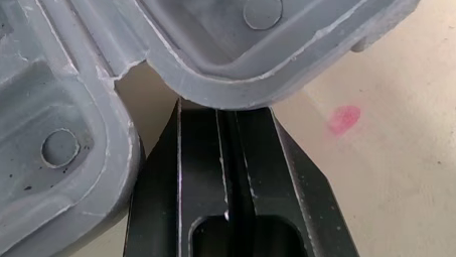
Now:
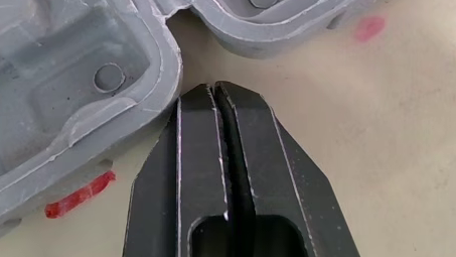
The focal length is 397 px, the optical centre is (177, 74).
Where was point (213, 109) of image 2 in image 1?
on the gripper
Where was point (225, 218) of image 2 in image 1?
on the gripper
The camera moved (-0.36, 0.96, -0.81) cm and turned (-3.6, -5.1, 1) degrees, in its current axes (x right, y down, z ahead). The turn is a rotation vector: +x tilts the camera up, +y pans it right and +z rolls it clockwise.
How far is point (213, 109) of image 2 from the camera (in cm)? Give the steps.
Same point in image 1: it moves with the camera, so can't triangulate
Depth by eye ≈ 8.2 cm
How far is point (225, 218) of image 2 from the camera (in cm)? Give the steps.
Same point in image 1: it moves with the camera, so can't triangulate
Depth by eye ≈ 5.8 cm
